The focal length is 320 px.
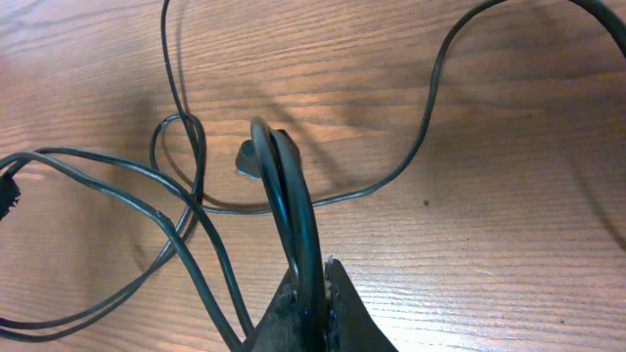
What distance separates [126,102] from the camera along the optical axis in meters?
0.35

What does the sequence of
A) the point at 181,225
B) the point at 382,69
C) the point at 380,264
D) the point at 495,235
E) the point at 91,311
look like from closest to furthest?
the point at 495,235 < the point at 380,264 < the point at 382,69 < the point at 181,225 < the point at 91,311

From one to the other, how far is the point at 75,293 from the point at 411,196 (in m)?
0.35

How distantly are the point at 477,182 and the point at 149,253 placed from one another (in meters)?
0.29

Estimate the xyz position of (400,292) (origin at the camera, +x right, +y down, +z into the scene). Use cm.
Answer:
(6.2, 8.2, 21.8)

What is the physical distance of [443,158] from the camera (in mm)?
224

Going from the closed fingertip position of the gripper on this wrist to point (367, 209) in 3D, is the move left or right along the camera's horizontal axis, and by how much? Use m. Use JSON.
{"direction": "right", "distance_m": 0.043}

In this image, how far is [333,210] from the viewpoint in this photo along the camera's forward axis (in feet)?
0.81

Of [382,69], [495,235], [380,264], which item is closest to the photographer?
[495,235]

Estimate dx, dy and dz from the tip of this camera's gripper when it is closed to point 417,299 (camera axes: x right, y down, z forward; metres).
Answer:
(0.073, 0.050, 0.119)

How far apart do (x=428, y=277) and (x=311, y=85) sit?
176 mm

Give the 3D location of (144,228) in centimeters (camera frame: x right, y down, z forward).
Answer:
(-16.3, 5.3, 31.0)

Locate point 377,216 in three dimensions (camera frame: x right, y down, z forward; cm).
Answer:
(4.9, 3.1, 23.3)

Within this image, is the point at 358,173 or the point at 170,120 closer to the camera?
the point at 358,173

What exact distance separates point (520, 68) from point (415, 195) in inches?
4.43

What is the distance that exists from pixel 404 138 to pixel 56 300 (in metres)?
0.39

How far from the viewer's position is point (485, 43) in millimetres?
228

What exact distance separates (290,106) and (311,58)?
0.05 metres

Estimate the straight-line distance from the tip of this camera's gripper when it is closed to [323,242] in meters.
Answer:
0.15

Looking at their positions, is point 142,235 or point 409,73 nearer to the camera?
point 409,73

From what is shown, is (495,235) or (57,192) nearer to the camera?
(495,235)

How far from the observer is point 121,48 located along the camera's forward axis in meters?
0.38

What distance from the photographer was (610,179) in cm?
18.8

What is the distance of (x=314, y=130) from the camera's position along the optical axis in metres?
0.26

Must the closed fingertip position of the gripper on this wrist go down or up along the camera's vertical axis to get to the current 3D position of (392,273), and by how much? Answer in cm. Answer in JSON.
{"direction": "down", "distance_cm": 3.4}

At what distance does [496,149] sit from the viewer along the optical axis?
8.38 inches

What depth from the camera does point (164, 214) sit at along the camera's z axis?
304mm
